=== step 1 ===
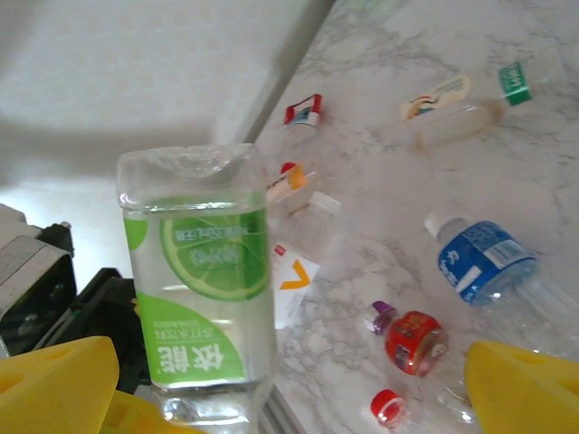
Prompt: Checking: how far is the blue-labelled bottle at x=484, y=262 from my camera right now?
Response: 0.278 m

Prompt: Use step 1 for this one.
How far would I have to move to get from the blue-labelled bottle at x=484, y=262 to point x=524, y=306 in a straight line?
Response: 0.067 m

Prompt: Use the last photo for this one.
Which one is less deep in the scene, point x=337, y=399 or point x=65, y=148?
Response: point x=337, y=399

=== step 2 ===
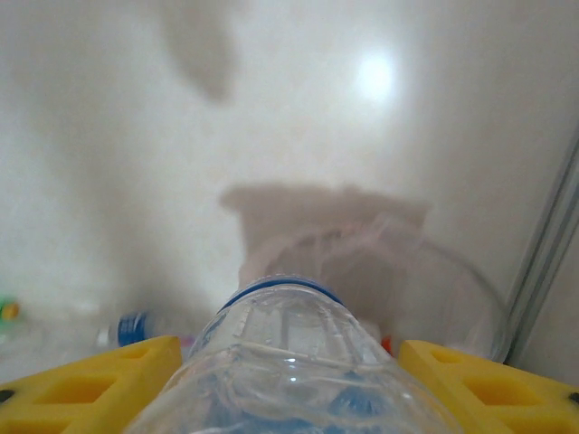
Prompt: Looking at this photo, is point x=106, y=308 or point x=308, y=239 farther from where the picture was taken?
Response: point x=106, y=308

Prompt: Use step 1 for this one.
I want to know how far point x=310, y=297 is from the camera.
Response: 0.483 m

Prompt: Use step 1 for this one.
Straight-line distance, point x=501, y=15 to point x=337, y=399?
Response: 0.495 m

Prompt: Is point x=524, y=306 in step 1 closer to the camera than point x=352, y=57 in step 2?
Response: yep

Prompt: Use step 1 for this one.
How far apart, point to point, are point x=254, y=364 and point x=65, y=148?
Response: 0.657 m

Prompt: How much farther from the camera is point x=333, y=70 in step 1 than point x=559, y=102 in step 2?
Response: 0.201 m

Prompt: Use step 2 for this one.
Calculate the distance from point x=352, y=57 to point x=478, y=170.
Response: 0.239 m

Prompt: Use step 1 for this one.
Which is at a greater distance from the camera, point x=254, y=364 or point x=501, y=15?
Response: point x=501, y=15

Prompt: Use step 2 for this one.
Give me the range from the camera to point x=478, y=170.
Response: 0.501 m

